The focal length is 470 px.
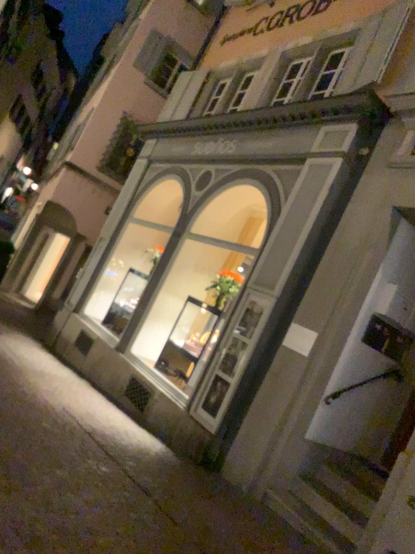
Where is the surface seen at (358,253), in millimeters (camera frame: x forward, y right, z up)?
(4633, 1512, 178)

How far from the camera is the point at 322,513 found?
4125 mm

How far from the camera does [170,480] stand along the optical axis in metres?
4.06

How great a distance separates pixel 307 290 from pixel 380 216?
106 cm

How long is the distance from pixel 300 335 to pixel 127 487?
2198 millimetres

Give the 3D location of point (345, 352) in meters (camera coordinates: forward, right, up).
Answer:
(4.69, 1.40, -0.82)

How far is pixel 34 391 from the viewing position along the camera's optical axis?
16.2 ft

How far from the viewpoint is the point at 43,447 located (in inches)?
140

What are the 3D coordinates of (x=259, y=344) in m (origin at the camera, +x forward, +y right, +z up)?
(4.96, 0.56, -0.78)

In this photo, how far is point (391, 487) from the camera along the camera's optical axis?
11.5 ft

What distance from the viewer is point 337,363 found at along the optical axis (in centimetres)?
463

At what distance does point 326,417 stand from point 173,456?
1663mm

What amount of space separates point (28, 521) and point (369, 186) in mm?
4156

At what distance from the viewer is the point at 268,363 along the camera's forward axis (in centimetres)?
494

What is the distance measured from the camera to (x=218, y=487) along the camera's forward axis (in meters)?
4.47

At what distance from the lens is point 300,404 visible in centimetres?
449
